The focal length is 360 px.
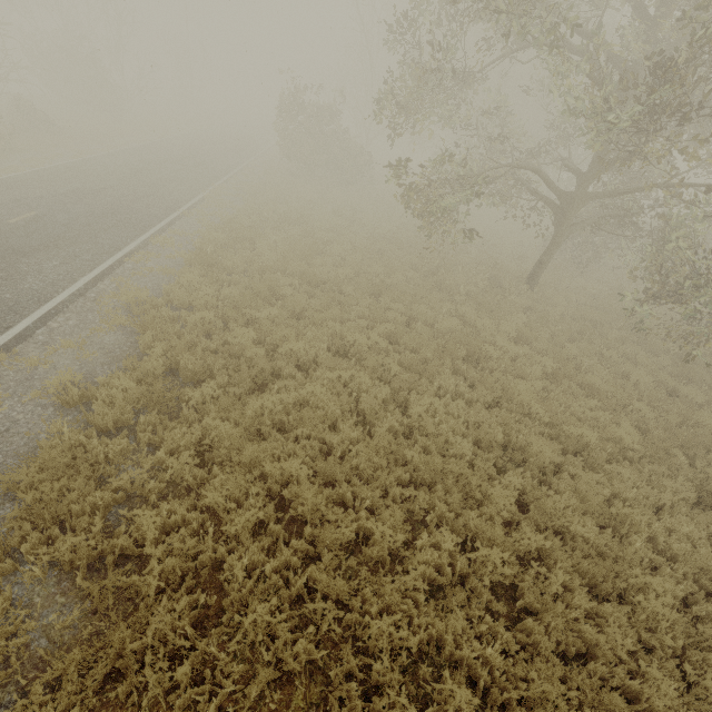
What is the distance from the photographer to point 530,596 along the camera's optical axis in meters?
4.93

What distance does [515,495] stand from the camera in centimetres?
603

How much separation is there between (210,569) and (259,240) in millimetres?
11325

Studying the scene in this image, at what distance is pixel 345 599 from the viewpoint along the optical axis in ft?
15.6

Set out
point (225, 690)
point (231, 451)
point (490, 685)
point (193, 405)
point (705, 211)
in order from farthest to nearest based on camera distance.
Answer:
point (705, 211)
point (193, 405)
point (231, 451)
point (490, 685)
point (225, 690)

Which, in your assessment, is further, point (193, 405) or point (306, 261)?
point (306, 261)

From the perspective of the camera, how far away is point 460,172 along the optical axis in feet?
42.3

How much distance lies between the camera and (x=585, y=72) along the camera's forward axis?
847 centimetres

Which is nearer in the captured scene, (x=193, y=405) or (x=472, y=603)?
(x=472, y=603)

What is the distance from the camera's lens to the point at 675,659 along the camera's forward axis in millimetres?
4656

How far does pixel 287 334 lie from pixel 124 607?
241 inches

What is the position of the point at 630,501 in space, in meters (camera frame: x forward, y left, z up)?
(6.60, -5.08, -2.69)

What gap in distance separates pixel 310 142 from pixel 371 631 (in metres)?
25.6

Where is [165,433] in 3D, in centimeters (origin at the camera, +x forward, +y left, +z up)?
(586, 314, -127)

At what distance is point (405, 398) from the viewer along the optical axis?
8078mm

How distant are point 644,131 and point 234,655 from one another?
1219cm

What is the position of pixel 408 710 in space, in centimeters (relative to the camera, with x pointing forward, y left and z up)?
(367, -55, -365)

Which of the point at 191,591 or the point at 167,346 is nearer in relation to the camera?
the point at 191,591

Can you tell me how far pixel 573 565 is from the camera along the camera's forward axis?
17.8 feet

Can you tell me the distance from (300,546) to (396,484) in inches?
80.2

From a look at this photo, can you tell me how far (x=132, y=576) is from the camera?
4.05 meters

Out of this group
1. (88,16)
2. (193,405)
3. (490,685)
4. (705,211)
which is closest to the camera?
(490,685)
